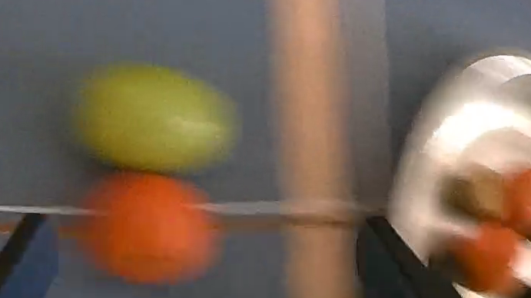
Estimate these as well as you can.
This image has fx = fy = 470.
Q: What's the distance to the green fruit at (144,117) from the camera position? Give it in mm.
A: Roughly 156 millimeters.
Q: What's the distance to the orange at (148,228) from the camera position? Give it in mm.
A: Roughly 146 millimeters.
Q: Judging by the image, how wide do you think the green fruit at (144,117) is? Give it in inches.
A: Just about 1.4 inches.
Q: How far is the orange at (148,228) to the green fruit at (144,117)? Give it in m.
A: approx 0.037 meters
